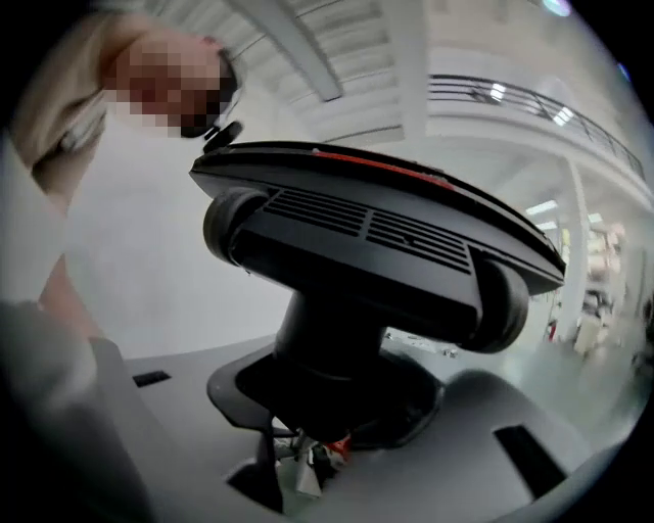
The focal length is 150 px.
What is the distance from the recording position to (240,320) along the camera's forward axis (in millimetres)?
905

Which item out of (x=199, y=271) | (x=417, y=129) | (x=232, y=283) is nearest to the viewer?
(x=199, y=271)

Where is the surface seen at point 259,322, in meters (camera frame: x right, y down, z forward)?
(-0.515, 0.470, 1.050)

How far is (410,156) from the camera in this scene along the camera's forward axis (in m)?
2.036

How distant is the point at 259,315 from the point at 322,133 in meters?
2.263

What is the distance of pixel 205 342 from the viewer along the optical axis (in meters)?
0.672

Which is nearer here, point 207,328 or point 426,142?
point 207,328

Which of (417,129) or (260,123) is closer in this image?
(260,123)

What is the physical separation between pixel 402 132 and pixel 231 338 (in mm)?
2724

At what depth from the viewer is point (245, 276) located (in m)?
0.959

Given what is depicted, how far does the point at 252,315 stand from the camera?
3.289 feet

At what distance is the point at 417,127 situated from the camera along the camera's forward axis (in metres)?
1.249

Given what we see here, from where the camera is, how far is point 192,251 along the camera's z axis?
0.637 meters

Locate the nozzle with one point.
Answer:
(368, 250)

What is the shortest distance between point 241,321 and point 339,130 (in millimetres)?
2350

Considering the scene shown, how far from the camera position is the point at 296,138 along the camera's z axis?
1435 millimetres

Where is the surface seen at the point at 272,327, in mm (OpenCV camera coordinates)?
(-461, 563, 1175)

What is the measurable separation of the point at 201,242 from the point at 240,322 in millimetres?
561
